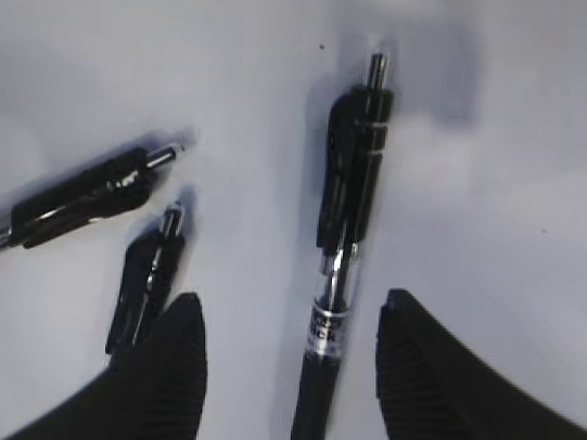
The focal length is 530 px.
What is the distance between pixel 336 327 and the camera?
16.3 centimetres

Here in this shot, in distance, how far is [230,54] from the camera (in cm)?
14.3

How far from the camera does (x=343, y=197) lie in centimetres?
14.7

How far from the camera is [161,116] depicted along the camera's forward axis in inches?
5.94

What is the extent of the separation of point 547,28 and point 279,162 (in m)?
0.078

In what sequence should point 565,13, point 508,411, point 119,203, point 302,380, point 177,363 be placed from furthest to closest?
1. point 302,380
2. point 119,203
3. point 565,13
4. point 177,363
5. point 508,411

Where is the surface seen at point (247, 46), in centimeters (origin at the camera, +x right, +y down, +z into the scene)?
(-1.2, -4.7, 14.2)

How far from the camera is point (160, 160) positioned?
0.494 ft

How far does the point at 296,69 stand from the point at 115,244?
0.078 meters

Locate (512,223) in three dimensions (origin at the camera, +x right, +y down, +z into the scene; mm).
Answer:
(64, 1, 156)

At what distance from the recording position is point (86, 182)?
0.497ft

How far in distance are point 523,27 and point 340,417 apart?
13.6cm

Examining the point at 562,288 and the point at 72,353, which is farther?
the point at 72,353

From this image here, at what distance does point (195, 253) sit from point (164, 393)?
0.083m

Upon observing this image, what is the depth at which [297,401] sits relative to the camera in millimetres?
180

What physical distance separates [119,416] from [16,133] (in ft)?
0.370

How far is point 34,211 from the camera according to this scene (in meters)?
0.156

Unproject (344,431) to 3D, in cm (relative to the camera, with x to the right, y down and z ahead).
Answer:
(1.8, 7.4, 19.1)

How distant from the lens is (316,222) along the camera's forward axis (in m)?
0.160

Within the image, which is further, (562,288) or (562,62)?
(562,288)

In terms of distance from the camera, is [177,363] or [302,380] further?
[302,380]

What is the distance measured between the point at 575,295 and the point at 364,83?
91mm

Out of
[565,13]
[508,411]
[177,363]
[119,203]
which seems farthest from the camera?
[119,203]
